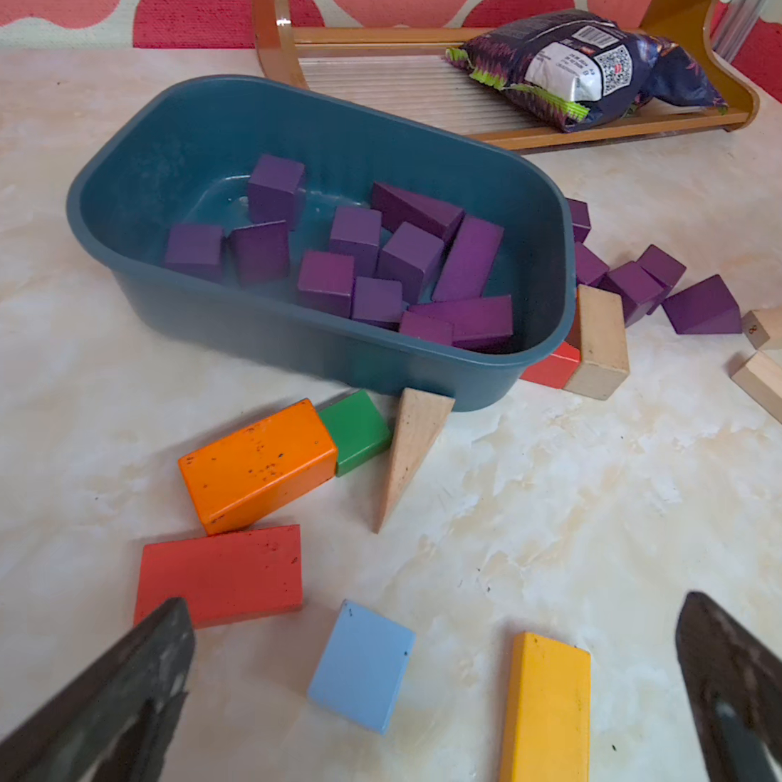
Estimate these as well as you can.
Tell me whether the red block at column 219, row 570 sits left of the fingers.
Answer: yes
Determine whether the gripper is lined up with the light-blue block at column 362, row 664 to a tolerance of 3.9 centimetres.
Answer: no
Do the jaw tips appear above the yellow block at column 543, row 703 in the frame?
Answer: yes
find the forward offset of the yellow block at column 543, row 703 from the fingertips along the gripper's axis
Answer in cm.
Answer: 4.4 centimetres
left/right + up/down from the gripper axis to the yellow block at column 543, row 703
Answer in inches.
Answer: right 1.7 inches, down 4.4 inches
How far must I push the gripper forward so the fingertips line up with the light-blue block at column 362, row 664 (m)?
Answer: 0.040 metres
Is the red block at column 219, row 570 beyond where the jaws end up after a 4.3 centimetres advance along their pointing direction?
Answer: yes
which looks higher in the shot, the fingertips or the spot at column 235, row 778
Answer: the fingertips
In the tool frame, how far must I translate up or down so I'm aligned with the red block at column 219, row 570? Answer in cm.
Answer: down 7.0 centimetres
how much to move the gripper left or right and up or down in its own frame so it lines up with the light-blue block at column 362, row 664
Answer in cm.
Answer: left 2.3 centimetres, down 8.1 centimetres
